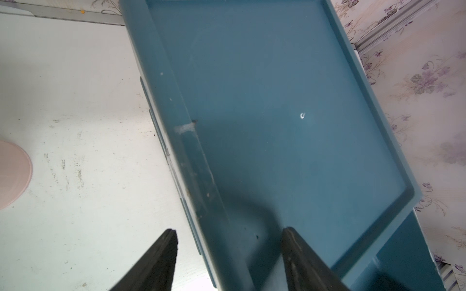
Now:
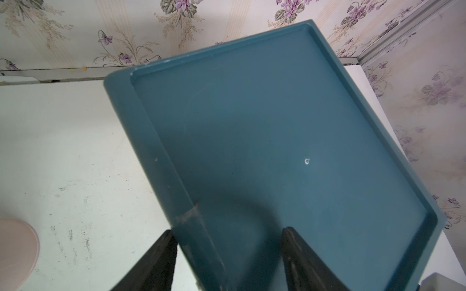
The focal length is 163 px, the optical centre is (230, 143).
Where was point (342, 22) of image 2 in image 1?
[343, 1]
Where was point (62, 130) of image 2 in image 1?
[58, 66]
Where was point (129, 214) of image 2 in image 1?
[122, 153]
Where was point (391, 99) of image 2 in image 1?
[383, 87]
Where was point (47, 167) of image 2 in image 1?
[42, 98]
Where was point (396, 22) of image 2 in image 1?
[395, 9]
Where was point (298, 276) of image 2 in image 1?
on the gripper
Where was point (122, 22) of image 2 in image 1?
out of view
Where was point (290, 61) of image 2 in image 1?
out of view
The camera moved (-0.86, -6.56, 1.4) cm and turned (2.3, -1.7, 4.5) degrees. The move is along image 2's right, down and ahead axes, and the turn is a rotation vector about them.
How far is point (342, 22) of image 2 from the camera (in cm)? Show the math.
Same point in image 1: (343, 1)
Lens distortion: small, but non-square pixels can throw off triangulation
Depth: about 43.8 cm
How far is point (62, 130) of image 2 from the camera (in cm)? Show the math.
Same point in image 1: (58, 66)
Lens distortion: small, but non-square pixels can throw off triangulation
Depth: about 26.7 cm
